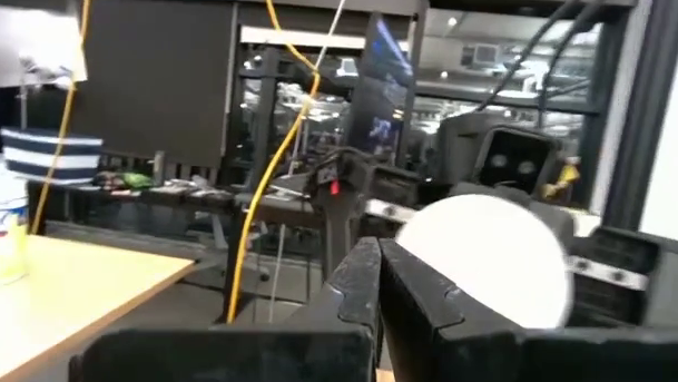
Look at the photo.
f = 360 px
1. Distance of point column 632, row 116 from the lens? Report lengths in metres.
Looks like 0.439 metres.
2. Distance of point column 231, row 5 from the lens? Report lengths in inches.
I'd estimate 105.9 inches.
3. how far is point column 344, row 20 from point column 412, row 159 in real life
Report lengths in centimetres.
Around 123.3 centimetres.
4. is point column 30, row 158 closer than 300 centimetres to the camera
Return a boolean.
True
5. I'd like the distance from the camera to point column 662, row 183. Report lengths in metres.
Around 0.446 metres.
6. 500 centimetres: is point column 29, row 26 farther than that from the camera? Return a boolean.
False
